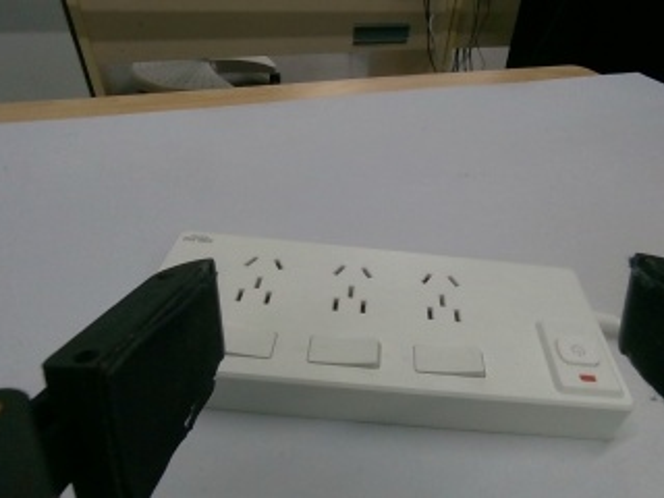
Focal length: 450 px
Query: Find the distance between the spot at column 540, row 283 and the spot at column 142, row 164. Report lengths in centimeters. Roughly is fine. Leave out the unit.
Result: 28
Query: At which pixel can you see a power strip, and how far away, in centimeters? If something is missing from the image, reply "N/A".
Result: column 391, row 333, 20 cm
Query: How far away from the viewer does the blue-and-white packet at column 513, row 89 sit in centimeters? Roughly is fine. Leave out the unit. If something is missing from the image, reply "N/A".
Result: N/A
